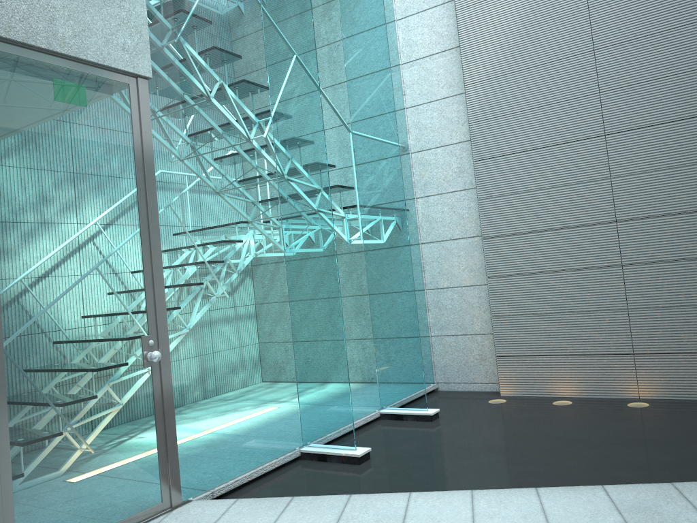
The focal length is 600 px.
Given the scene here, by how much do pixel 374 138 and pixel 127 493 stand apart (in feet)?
9.32

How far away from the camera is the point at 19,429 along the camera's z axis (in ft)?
7.42

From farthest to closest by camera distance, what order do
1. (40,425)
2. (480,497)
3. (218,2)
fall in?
(218,2)
(480,497)
(40,425)

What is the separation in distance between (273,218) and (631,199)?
2.50 meters

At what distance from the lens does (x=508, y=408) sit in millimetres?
4303

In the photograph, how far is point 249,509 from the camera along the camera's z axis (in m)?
2.67

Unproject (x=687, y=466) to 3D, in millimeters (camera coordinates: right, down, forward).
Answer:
(1583, 1055, 2814)

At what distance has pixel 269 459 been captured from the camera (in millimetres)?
3366

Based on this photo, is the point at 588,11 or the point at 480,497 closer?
the point at 480,497

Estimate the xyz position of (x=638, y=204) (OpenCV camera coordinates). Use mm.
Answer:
(2011, -249, 4180)

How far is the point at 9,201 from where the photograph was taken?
2.33 metres

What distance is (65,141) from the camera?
2562 millimetres

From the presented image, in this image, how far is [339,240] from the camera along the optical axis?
4230 millimetres

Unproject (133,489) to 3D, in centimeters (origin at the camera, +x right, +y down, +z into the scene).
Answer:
(-94, 109, 263)

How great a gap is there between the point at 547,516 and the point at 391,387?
2.12m

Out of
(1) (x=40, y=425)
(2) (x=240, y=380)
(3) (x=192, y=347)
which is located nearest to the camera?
(1) (x=40, y=425)

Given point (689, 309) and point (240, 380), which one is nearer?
point (240, 380)

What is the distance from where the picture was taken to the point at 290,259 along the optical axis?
12.0 feet

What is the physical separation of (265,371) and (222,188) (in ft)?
3.48

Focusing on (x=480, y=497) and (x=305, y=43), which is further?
(x=305, y=43)

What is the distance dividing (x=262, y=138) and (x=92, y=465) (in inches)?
79.0

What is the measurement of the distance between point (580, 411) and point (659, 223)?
4.55 ft

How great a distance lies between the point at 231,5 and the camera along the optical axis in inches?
140
